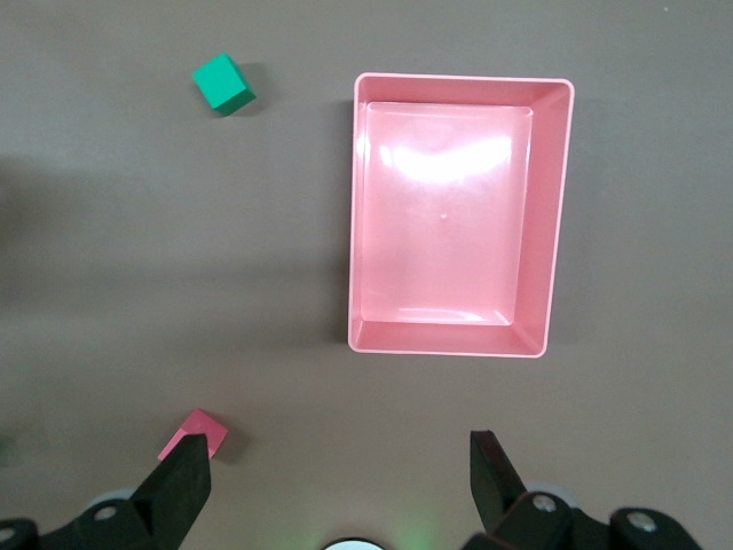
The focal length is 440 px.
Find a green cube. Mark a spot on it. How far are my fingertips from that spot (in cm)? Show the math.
Where the fingertips would meet: at (339, 438), depth ≈ 16.4 cm
Green cube: at (220, 79), depth ≈ 52.9 cm
Ahead = object depth − fingertip depth = 52.9 − 16.4 = 36.5 cm
Right of the fingertips ≈ -16.8 cm
Down from the fingertips ≈ -29.7 cm
Total distance = √(ahead² + right² + down²) = √(36.5² + (-16.8)² + (-29.7)²) = 50.0 cm
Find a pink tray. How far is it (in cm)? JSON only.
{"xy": [462, 155], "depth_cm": 58.7}
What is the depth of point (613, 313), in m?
0.62
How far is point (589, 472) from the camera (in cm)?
67.4
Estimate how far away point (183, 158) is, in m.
0.60
